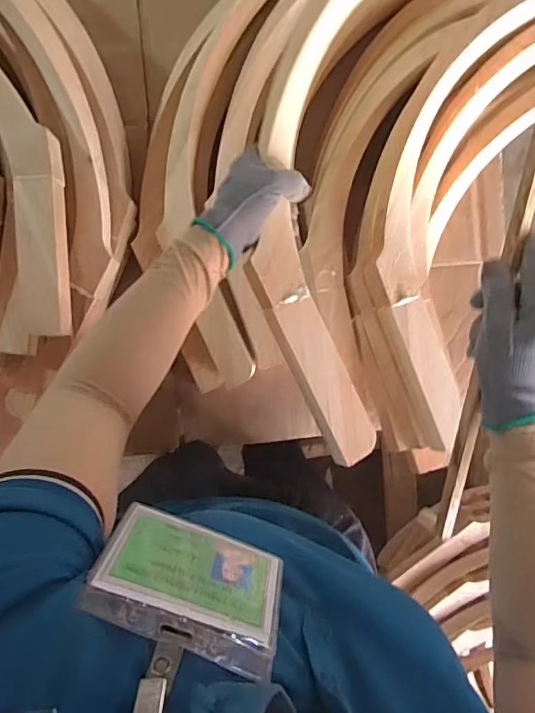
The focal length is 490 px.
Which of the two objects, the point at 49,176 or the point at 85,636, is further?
the point at 49,176

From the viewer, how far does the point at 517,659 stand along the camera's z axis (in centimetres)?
36.8

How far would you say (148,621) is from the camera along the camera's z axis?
23.1 cm

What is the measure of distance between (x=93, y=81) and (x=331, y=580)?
2.138 feet

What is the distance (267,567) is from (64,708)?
5.22 inches

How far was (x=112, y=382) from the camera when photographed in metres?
0.400

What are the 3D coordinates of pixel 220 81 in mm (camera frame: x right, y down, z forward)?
(-62, -363, 641)

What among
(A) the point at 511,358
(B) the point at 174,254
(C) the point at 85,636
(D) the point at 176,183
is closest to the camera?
(C) the point at 85,636

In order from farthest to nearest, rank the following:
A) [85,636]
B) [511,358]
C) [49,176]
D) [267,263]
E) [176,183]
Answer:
[176,183] → [49,176] → [267,263] → [511,358] → [85,636]

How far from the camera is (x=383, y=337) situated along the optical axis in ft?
1.936

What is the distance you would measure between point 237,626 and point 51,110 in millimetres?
636

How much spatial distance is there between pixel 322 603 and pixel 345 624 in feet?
0.056

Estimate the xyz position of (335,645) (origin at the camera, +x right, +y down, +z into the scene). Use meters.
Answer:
(0.039, 0.164, 0.276)

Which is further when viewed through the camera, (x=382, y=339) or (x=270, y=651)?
(x=382, y=339)

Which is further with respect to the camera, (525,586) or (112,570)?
(525,586)

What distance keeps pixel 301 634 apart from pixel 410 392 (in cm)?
35.8

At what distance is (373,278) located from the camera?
569mm

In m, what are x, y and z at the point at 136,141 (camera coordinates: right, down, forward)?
(-0.190, -0.310, 0.702)

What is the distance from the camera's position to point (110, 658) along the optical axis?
0.208 metres

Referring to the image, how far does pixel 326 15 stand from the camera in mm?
492

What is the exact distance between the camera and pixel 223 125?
65.5 centimetres

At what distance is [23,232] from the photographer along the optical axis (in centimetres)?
55.2

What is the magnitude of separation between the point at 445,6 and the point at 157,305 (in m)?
0.616
